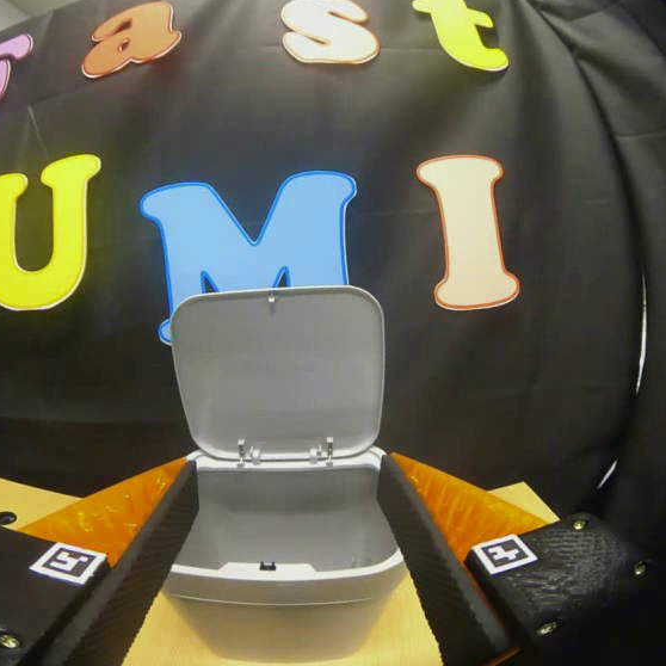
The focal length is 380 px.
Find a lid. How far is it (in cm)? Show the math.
Position in the image: (281, 345)
Opposite edges: (177, 377), (382, 370)
Size in the image = sqrt((382 - 177)^2 + (377 - 370)^2) = 205 px
True size ≈ 19.0 cm
Depth = focal length * true size / size in the image = 380 * 19.0 / 205 = 35.2 cm
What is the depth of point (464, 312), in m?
0.599
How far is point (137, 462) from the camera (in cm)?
60.0
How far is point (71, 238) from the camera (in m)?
0.565
